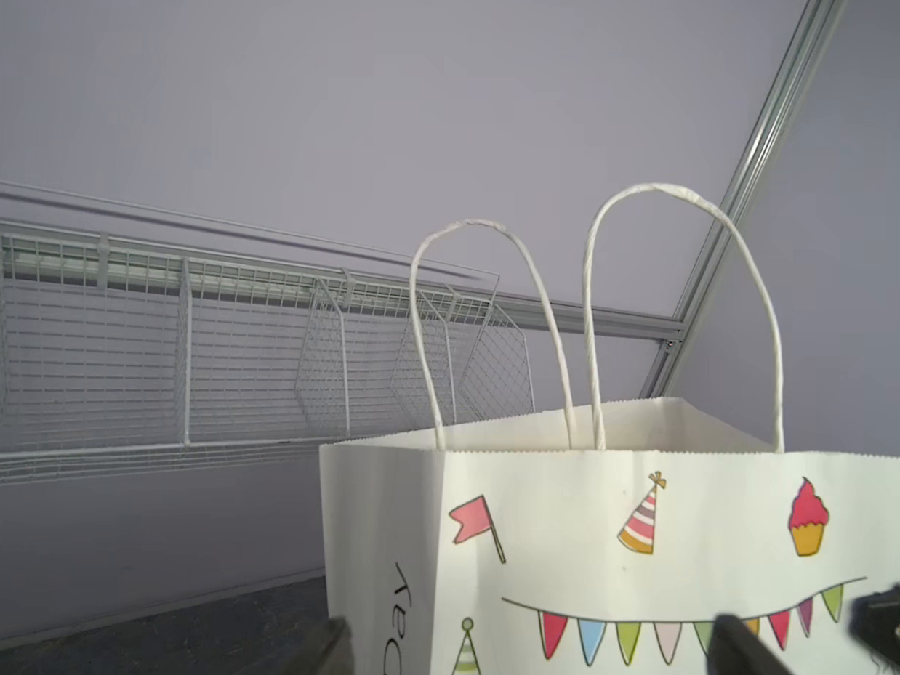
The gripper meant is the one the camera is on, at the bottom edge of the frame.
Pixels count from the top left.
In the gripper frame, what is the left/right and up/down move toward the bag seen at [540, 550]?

right 6mm, down 21mm

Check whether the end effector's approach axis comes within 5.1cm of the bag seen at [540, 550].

yes

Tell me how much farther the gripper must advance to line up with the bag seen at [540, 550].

43mm

